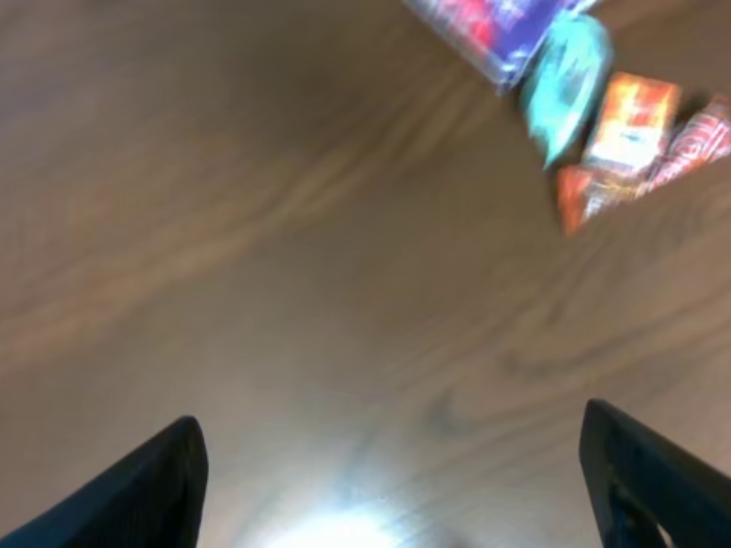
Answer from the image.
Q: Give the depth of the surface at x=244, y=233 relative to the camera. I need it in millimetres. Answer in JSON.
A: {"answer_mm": 413}
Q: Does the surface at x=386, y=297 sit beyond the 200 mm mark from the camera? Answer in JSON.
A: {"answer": true}
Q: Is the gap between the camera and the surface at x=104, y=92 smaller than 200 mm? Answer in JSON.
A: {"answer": false}
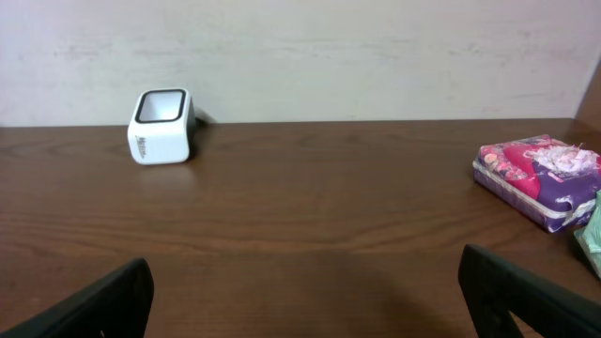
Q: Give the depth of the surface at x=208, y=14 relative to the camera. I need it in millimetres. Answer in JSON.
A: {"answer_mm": 508}
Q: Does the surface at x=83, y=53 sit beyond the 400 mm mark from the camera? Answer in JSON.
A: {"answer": true}
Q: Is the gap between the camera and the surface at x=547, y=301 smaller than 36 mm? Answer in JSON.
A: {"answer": false}
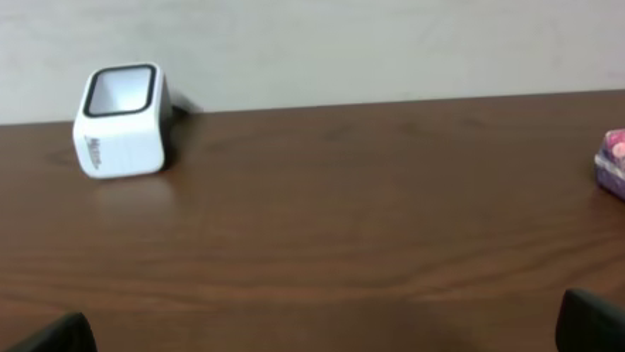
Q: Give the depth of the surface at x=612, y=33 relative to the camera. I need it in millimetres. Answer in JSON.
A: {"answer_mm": 554}
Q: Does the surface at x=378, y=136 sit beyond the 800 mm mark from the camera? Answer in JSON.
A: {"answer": false}
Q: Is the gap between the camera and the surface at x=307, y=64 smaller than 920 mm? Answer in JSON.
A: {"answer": true}
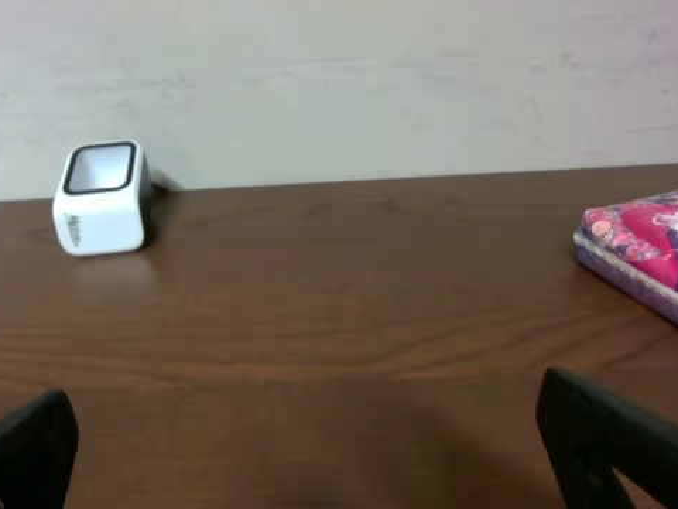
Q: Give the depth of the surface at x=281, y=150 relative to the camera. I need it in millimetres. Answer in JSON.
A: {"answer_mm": 580}
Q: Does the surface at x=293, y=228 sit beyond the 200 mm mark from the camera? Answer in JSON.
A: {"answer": true}
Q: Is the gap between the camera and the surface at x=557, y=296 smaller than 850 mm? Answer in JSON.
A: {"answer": true}
